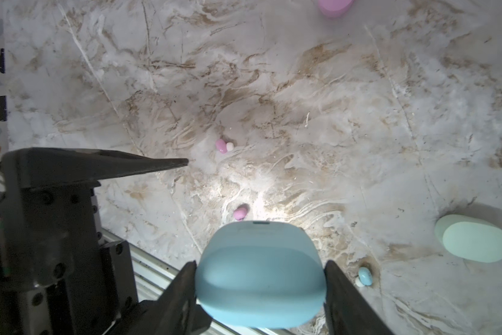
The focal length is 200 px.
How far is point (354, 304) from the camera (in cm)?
6.7
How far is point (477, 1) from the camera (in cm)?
20.4
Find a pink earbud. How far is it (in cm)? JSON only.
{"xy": [223, 145], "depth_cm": 29.4}
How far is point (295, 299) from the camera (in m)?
0.087
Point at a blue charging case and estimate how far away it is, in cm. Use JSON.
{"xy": [259, 275], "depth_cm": 8.7}
